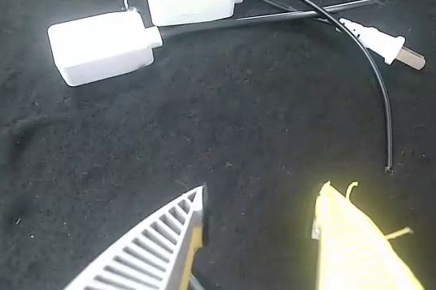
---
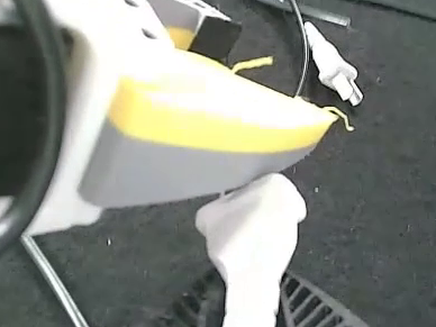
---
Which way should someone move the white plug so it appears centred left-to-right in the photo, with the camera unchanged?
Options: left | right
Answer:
left
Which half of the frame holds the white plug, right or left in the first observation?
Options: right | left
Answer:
left
